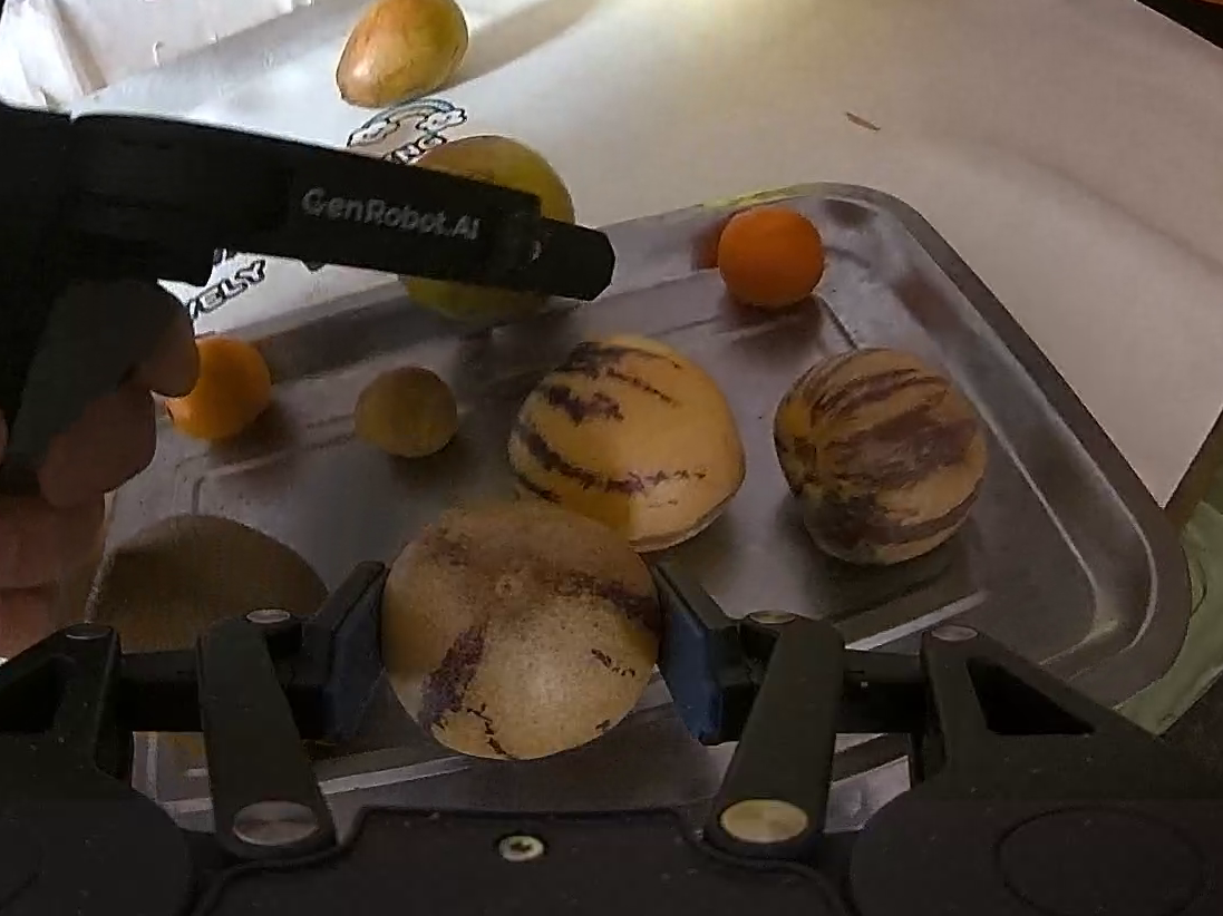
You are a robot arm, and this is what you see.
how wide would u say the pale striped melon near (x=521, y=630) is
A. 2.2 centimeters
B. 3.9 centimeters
B. 3.9 centimeters
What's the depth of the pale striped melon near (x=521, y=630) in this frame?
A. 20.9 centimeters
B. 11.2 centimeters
B. 11.2 centimeters
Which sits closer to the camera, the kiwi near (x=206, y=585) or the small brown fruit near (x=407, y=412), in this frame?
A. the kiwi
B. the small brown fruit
A. the kiwi
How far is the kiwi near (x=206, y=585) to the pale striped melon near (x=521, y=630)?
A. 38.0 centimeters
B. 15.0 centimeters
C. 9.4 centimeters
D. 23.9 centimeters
C. 9.4 centimeters
